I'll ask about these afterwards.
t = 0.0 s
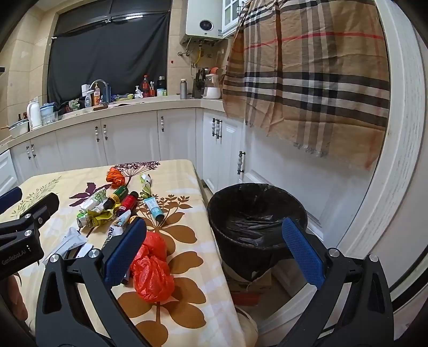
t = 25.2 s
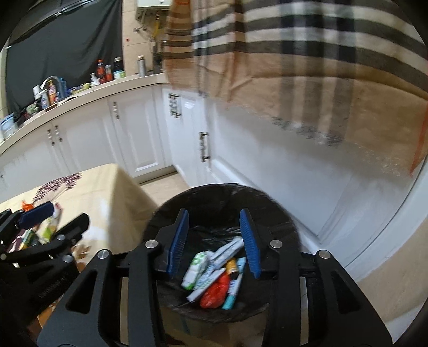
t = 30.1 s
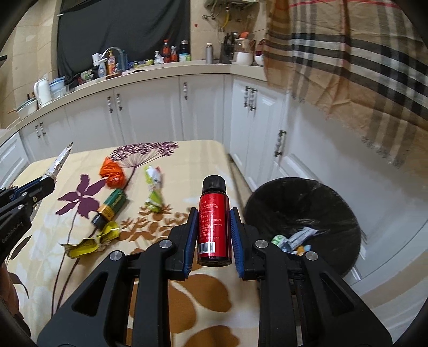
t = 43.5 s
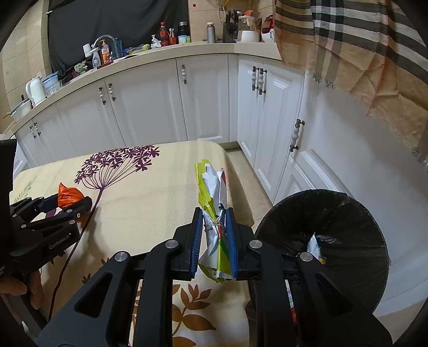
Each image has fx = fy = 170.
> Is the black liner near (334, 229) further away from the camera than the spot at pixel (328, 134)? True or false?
false
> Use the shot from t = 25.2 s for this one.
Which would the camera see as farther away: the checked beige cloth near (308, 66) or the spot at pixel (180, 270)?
the spot at pixel (180, 270)
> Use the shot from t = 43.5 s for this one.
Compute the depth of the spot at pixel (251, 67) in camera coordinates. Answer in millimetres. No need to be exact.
approximately 663 mm
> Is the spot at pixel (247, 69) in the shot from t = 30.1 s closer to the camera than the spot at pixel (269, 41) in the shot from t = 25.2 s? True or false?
false
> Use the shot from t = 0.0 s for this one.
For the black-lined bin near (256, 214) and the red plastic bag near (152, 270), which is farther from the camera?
the black-lined bin
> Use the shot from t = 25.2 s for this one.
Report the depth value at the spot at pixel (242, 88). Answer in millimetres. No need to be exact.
approximately 248 mm
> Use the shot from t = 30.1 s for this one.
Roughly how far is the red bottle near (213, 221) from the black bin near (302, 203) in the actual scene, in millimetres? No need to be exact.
approximately 371 mm
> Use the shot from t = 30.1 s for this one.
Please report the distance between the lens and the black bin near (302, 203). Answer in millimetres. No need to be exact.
approximately 388 mm
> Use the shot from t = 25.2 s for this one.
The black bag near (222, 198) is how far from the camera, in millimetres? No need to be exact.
approximately 360 mm
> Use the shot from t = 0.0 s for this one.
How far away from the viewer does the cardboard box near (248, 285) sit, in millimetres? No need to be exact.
approximately 445 mm
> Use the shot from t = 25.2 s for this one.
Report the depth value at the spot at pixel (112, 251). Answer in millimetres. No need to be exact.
approximately 155 mm
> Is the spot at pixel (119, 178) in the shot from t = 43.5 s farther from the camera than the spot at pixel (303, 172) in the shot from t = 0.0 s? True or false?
false
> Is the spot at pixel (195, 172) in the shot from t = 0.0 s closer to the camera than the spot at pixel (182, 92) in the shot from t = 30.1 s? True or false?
true
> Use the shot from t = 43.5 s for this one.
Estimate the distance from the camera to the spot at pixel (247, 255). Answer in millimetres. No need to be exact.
approximately 70 mm
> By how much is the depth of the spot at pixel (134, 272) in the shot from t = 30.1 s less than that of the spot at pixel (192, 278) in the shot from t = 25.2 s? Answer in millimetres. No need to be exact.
204 mm
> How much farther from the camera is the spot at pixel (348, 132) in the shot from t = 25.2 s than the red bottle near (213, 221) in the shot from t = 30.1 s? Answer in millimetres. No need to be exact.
35 mm
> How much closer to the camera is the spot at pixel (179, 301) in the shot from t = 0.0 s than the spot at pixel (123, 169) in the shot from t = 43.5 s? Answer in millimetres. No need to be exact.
79 mm
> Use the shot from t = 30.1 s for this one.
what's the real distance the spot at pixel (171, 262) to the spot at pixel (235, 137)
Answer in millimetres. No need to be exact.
approximately 1108 mm
